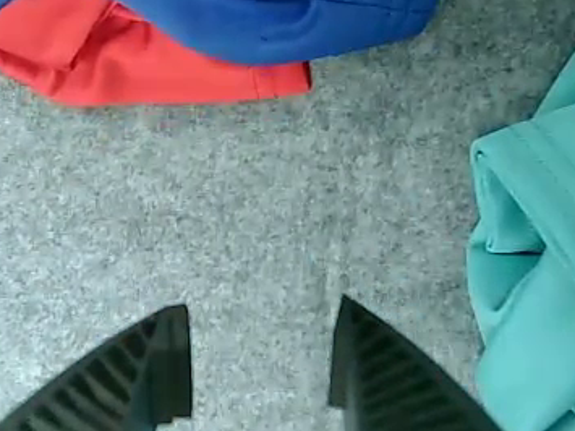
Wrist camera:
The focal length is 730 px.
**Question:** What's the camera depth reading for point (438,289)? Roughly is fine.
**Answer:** about 25 centimetres

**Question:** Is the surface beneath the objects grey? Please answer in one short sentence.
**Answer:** Yes, the surface beneath the objects is grey.

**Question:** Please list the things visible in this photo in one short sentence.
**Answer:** The photo shows red, blue and teal fabric items on a flat surface, along with two dark gripper fingers.

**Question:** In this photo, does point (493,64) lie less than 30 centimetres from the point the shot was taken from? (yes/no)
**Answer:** yes

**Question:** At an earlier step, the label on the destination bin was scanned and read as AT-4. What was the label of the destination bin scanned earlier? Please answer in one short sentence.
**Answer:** The label of the destination bin was AT-4.

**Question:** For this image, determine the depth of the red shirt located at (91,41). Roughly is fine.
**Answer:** about 23 centimetres

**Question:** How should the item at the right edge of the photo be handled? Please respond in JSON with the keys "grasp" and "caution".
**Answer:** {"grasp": "Pinch a raised fold of the fabric and lift slowly.", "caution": "Avoid dragging or pulling sharply, as the material is soft and may shift or stretch."}

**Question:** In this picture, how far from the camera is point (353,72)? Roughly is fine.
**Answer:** about 24 centimetres

